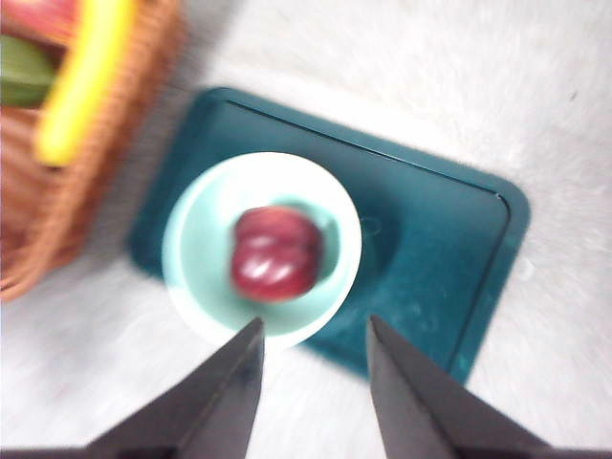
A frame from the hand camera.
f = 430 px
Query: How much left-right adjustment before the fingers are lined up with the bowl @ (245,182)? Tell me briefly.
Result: 4.7 centimetres left, roughly.
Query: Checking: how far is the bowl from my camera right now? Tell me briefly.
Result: It's roughly 29.2 centimetres from the lens.
